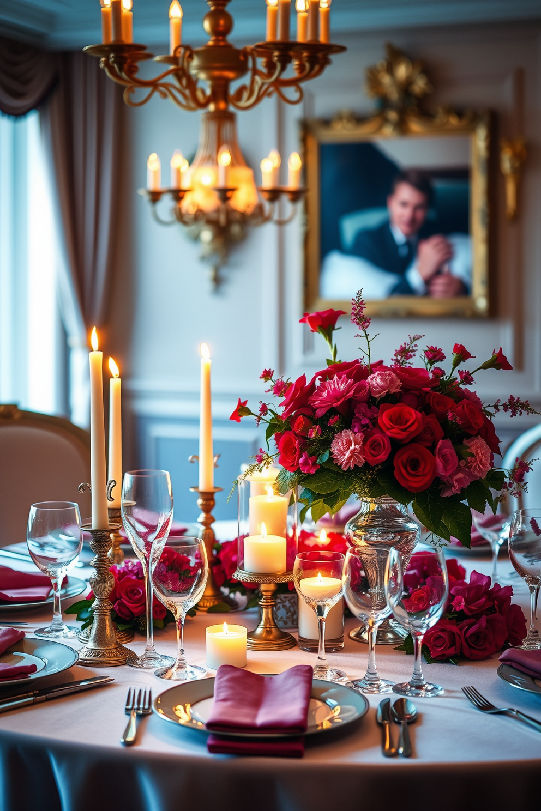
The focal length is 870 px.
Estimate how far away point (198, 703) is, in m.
1.06
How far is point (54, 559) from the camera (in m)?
1.35
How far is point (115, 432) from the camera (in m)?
1.49
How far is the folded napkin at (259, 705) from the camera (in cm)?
101.9
